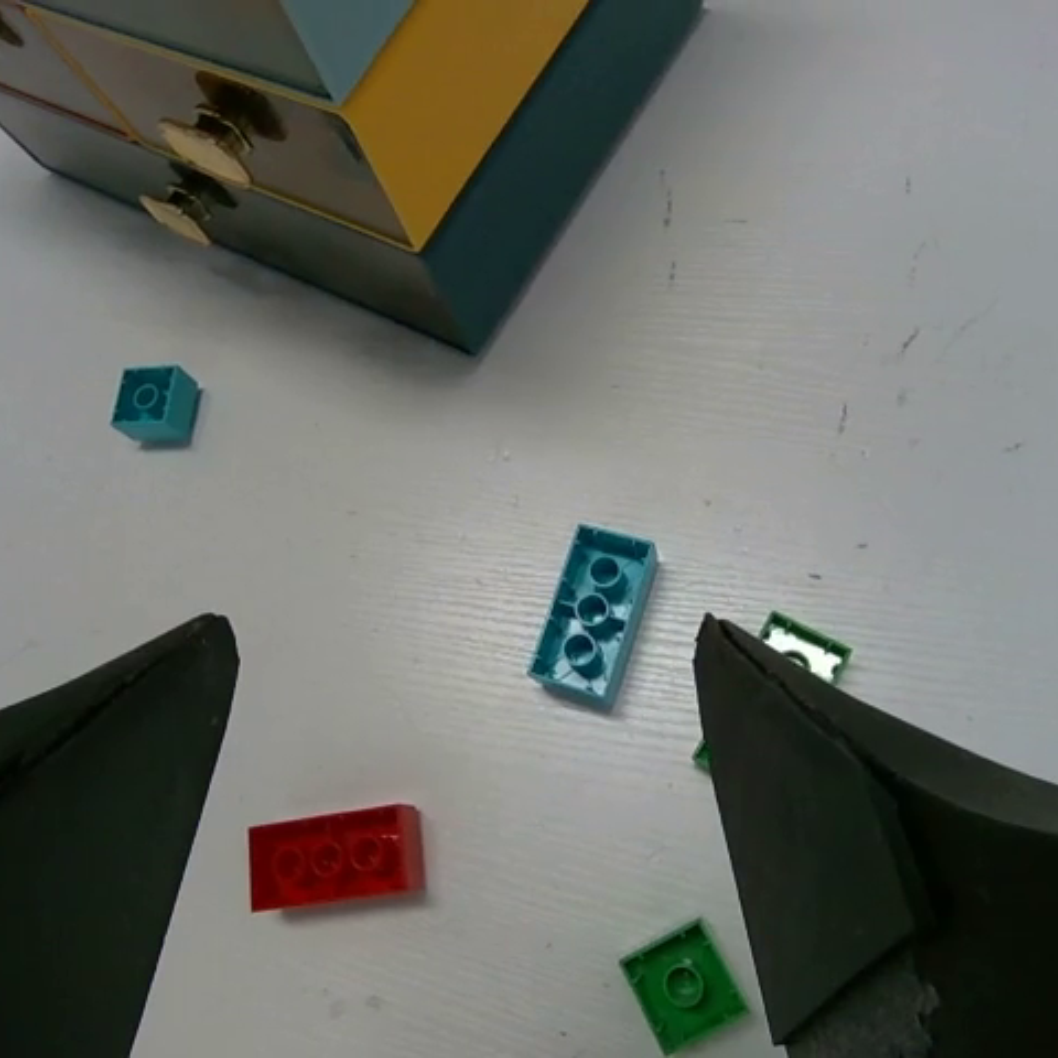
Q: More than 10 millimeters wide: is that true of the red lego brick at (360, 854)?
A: yes
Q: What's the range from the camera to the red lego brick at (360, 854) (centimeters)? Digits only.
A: 32.9
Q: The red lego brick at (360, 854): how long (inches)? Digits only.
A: 2.7
